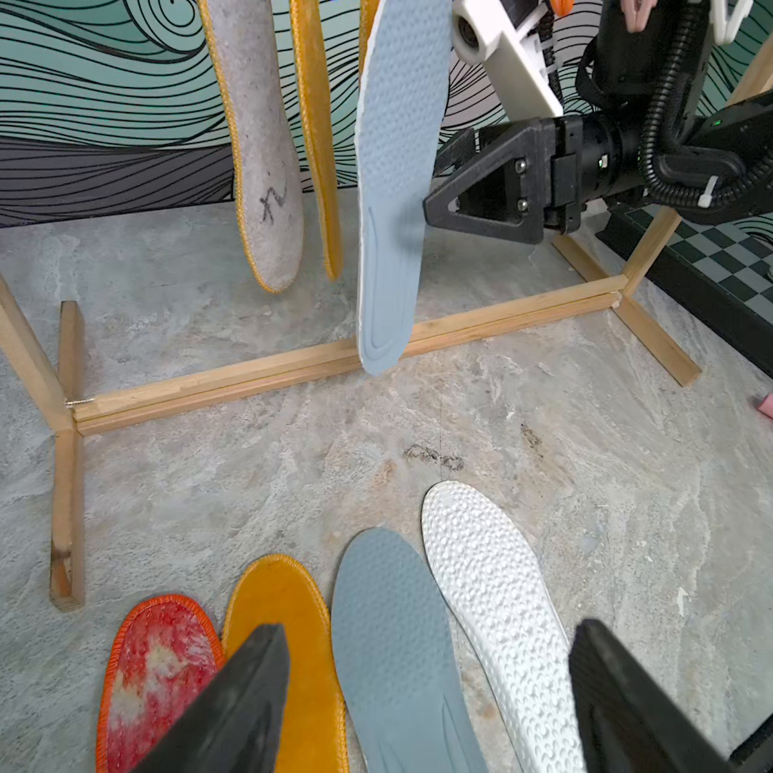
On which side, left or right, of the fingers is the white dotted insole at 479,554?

right

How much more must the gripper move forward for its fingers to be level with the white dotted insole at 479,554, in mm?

about 192 mm

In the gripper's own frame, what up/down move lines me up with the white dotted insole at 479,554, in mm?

175 mm down

